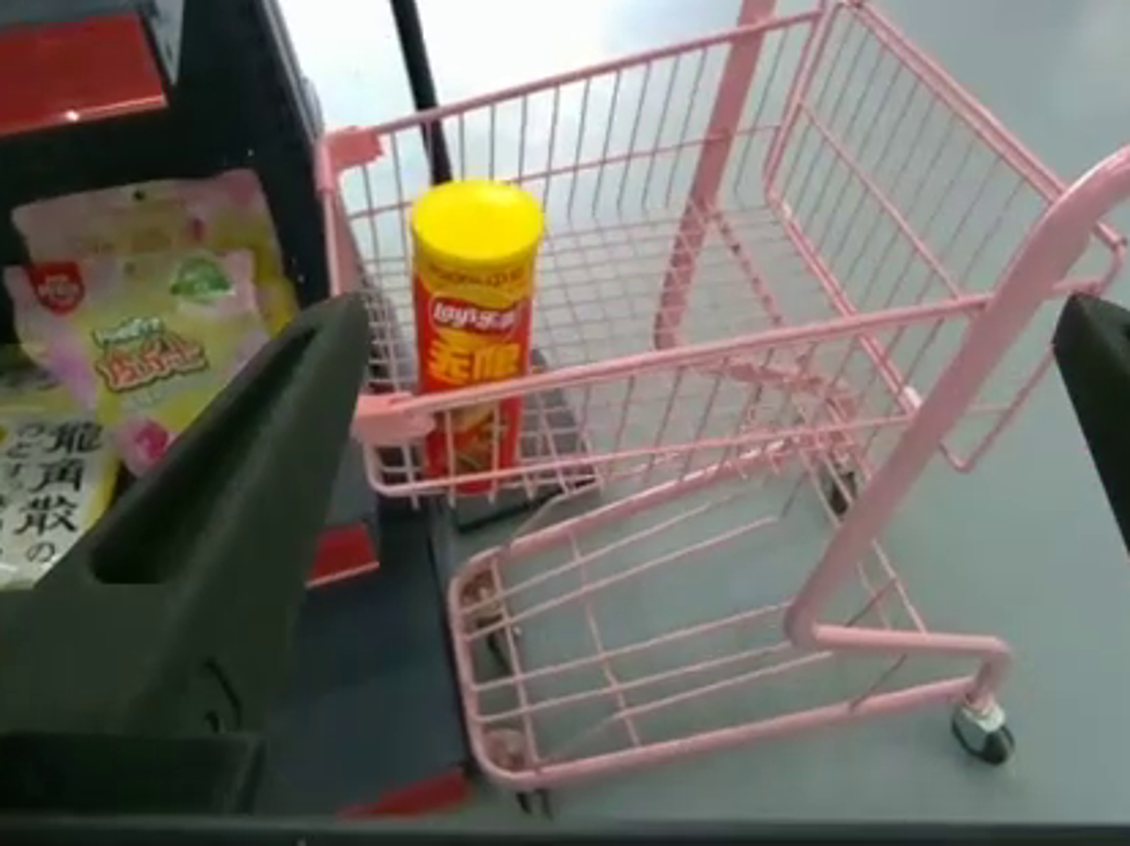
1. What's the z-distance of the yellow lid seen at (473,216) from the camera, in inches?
around 18.5 in
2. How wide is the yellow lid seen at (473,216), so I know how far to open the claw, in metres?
around 0.069 m
